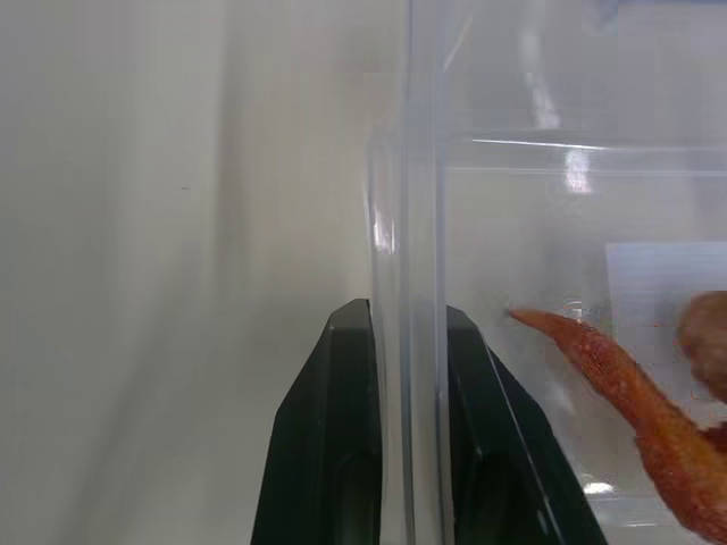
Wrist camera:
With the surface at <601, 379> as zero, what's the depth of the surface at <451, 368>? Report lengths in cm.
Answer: -3.1
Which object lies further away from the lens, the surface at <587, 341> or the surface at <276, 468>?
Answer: surface at <587, 341>
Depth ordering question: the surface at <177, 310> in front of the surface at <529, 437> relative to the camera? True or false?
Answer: False.
